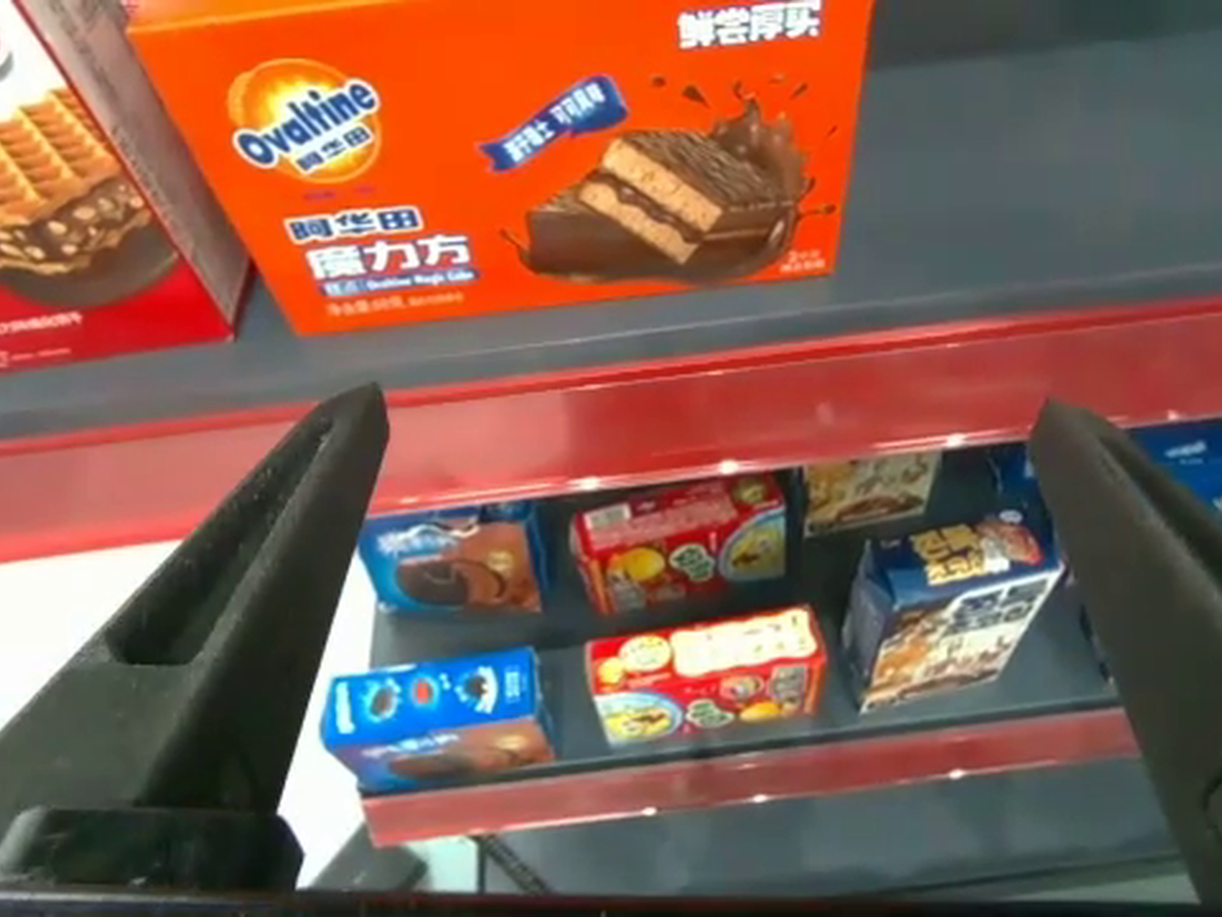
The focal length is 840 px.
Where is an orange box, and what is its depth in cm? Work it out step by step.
Location: (474, 156)
Edges: (202, 166), (849, 166)
Span in pixels = 849 − 202 = 647 px
Real span ≈ 17.2 cm
Depth = focal length × real span ÷ span in pixels = 840 × 17.2 ÷ 647 = 22.3 cm
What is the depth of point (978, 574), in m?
0.484
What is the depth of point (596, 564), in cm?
62.1
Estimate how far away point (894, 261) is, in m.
0.268
